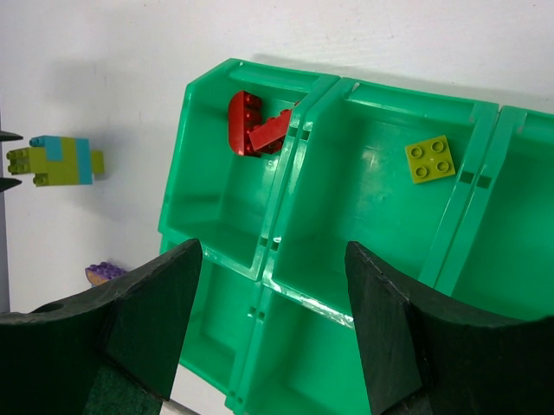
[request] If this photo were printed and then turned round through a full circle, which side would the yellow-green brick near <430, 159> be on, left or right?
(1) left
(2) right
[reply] 2
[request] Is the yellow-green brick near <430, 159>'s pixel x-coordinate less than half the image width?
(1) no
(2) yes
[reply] 1
